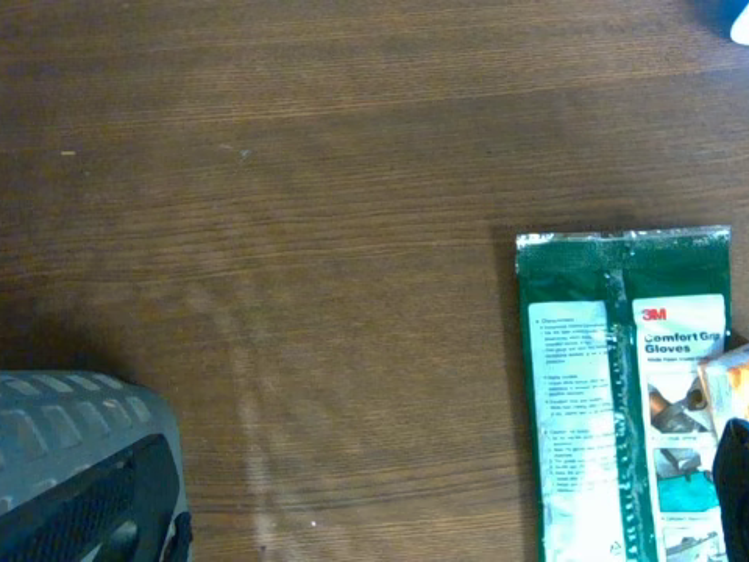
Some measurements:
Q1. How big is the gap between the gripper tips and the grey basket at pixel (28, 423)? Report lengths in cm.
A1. 22.2

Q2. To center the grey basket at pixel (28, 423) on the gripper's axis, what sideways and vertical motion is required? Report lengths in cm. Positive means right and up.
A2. [-18.0, -8.2]

